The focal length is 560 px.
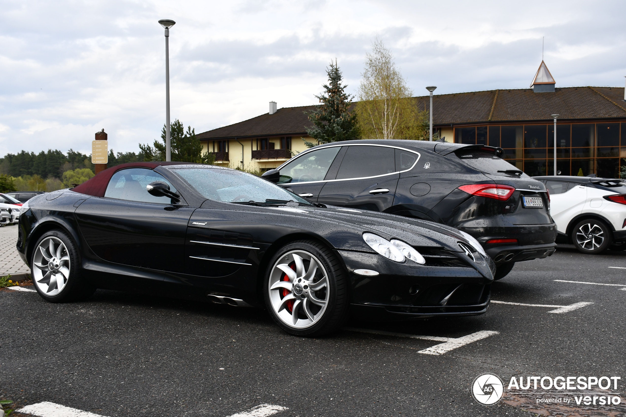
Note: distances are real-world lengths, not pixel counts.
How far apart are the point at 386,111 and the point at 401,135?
198 centimetres

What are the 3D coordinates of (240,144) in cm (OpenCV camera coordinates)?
(-707, -629, 5497)

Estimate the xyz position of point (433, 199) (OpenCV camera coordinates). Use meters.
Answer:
(1.18, -0.09, 5.46)

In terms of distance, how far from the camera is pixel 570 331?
4.23 meters

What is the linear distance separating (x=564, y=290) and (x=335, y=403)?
4327 mm

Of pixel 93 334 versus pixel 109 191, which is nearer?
pixel 93 334

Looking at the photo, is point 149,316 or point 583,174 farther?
point 583,174

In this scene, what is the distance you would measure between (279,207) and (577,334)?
243cm

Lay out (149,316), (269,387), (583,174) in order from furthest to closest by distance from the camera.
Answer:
1. (583,174)
2. (149,316)
3. (269,387)

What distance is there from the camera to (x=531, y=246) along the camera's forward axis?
543 cm

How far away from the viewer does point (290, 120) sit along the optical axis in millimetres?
53938

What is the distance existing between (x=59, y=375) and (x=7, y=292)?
3.09m

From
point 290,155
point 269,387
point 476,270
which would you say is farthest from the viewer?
point 290,155

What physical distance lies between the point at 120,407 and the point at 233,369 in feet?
2.41

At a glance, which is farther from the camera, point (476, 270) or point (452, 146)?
point (452, 146)

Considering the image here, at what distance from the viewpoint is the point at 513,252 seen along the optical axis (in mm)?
5281

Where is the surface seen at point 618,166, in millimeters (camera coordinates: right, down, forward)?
(21092, -2876, 38812)

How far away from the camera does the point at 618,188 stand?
33.0 feet

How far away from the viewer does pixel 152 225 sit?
4.63 meters

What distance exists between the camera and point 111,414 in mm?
2658

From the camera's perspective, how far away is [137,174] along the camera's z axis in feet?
16.9

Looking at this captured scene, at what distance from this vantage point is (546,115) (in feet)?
132

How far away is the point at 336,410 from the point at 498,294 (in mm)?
3760
